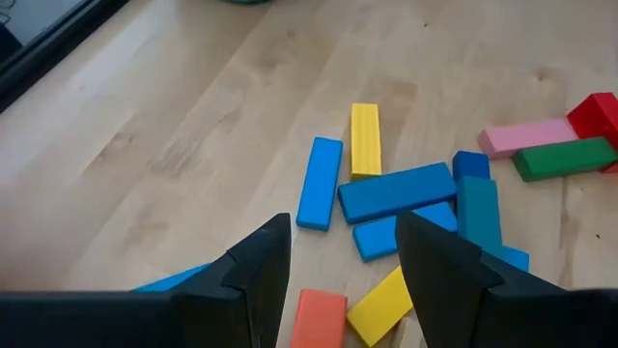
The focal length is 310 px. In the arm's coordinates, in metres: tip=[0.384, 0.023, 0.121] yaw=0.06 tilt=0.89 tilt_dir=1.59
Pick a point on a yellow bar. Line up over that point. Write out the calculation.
Yellow bar: at (365, 120)
Spot straight below the gripper: (320, 288)
Gap right in the picture ≈ 0.043 m
Gap up in the picture ≈ 0.142 m
Picture right, in the arm's axes = (cos(yaw), sin(yaw)) = (cos(0.06), sin(0.06)) = (0.998, 0.060)
Picture up, in the arm's axes = (-sin(yaw), cos(yaw)) = (-0.060, 0.998)
Move = gap right × picture right + gap up × picture up = 0.043 × (0.998, 0.060) + 0.142 × (-0.060, 0.998) = (0.034, 0.144) m
New position = tip + move = (0.384, 0.023) + (0.034, 0.144) = (0.418, 0.167) m
Length of the move = √(0.034² + 0.144²) = 0.148 m
Lined up before moving (within 0.02 m)? 0.148 ≥ 0.02, so no
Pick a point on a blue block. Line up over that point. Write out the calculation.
Blue block: at (312, 217)
Spot straight below the gripper: (320, 288)
Gap right in the picture ≈ -0.004 m
Gap up in the picture ≈ 0.051 m
Picture right, in the arm's axes = (cos(yaw), sin(yaw)) = (cos(0.06), sin(0.06)) = (0.998, 0.060)
Picture up, in the arm's axes = (-sin(yaw), cos(yaw)) = (-0.060, 0.998)
Move = gap right × picture right + gap up × picture up = -0.004 × (0.998, 0.060) + 0.051 × (-0.060, 0.998) = (-0.007, 0.051) m
New position = tip + move = (0.384, 0.023) + (-0.007, 0.051) = (0.377, 0.074) m
Length of the move = √((-0.007)² + 0.051²) = 0.051 m
Lined up before moving (within 0.02 m)? 0.051 ≥ 0.02, so no
